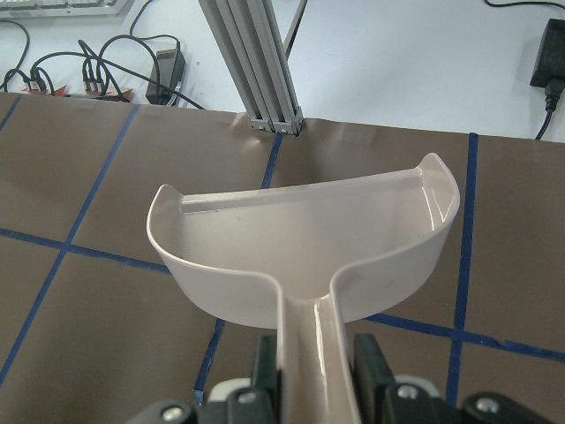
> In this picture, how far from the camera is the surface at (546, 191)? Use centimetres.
44.3 centimeters.
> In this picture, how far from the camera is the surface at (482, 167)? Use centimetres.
47.0 centimeters.
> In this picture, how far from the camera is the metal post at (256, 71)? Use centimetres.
45.5 centimeters.
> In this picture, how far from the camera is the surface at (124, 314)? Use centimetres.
47.9 centimeters.
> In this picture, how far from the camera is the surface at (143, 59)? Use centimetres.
75.9 centimeters.
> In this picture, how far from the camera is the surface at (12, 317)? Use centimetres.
50.8 centimeters.
